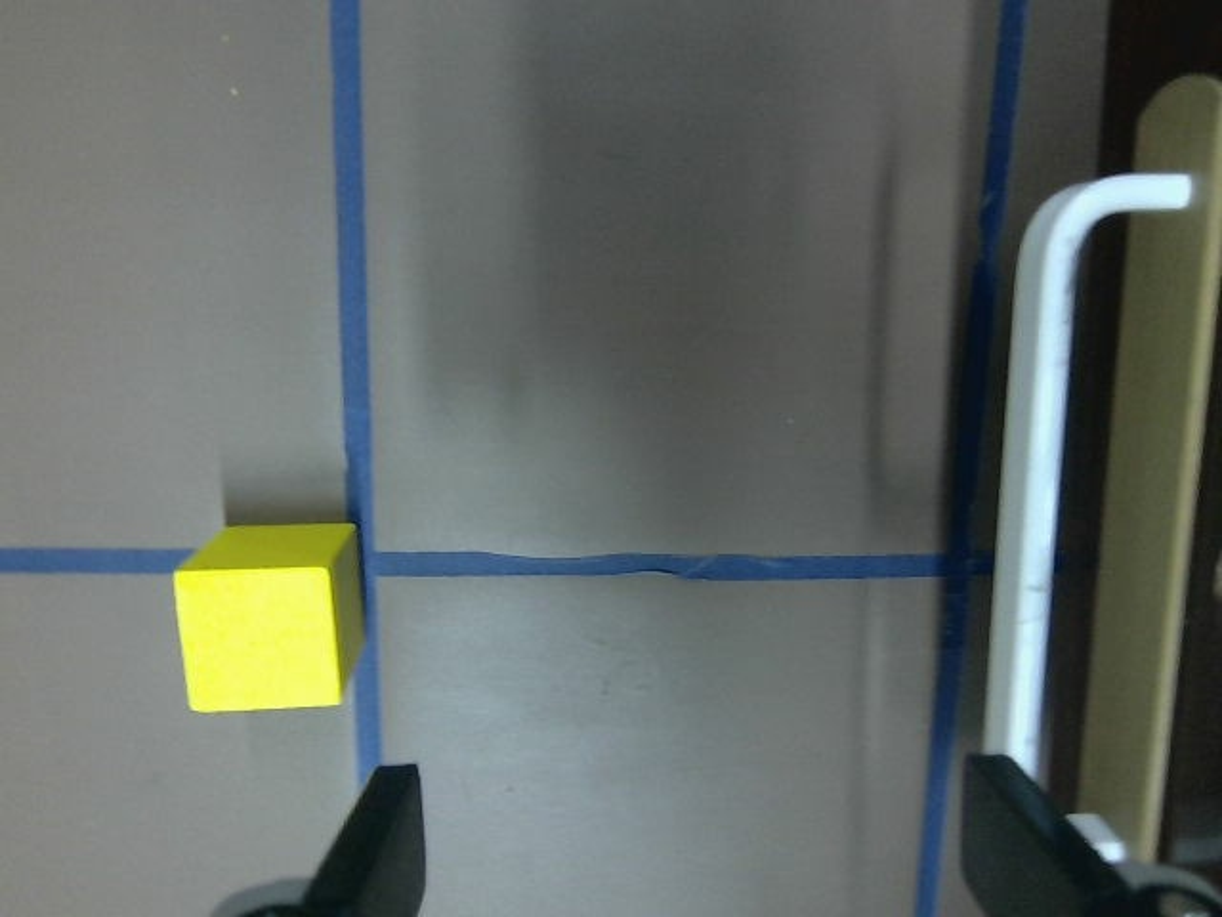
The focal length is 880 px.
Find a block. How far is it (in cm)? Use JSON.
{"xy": [270, 593], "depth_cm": 29.7}
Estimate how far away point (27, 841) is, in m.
0.355
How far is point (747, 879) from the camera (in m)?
0.389
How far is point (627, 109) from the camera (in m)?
0.321
